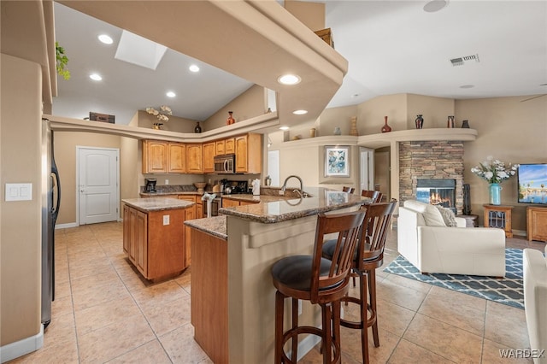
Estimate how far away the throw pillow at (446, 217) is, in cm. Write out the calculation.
Edges: (439, 205), (451, 227)
Physical span ≈ 35.7 cm
Span in the image = √((451 - 439)² + (227 - 205)²) = 25 px
Focal length ≈ 230 px
Depth = focal length · physical span / span in the image = 230 · 35.7 / 25 = 328.4 cm
